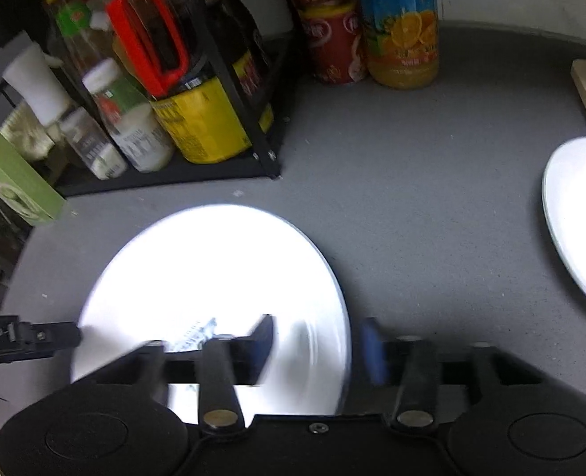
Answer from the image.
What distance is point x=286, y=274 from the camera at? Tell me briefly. From the viewpoint of this photo, point x=286, y=274 is 19.5 centimetres away.
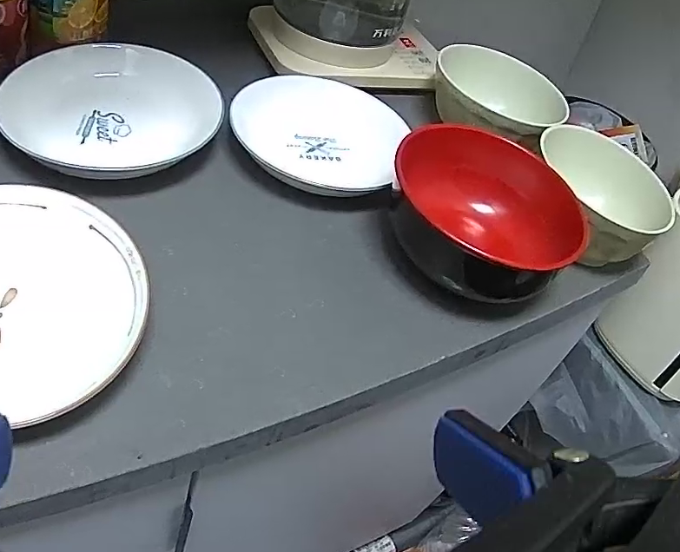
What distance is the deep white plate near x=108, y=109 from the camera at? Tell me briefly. From the viewpoint of this photo, the deep white plate near x=108, y=109 is 55.8 centimetres away.
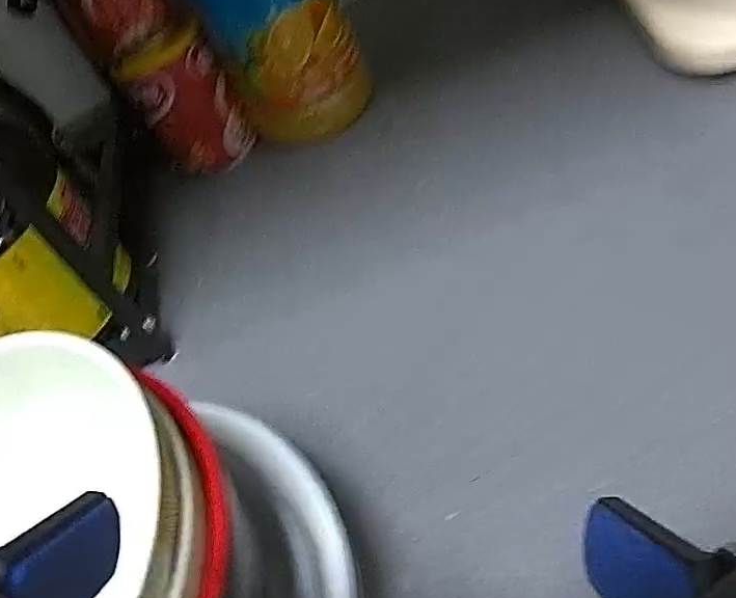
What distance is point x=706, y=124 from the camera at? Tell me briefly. From the viewpoint of this photo, point x=706, y=124 is 37.8 centimetres away.
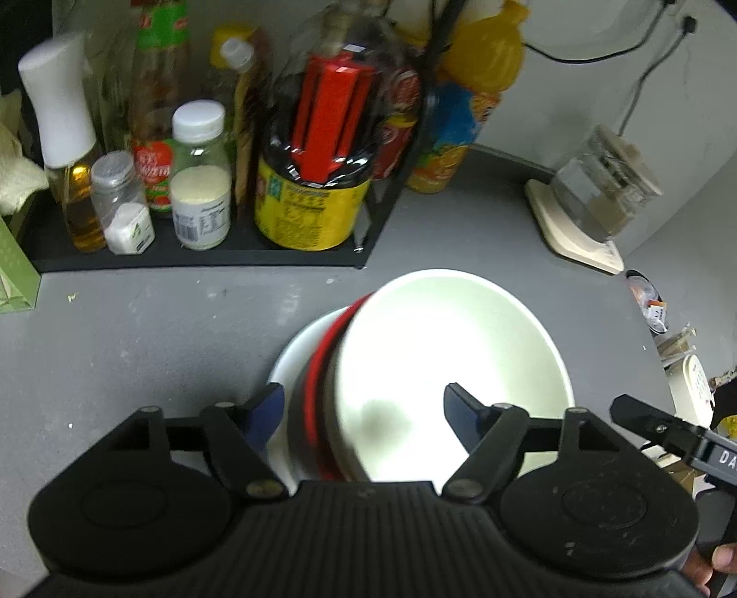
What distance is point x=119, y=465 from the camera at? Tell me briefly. From the viewpoint of this photo, point x=119, y=465 is 5.6 centimetres away.
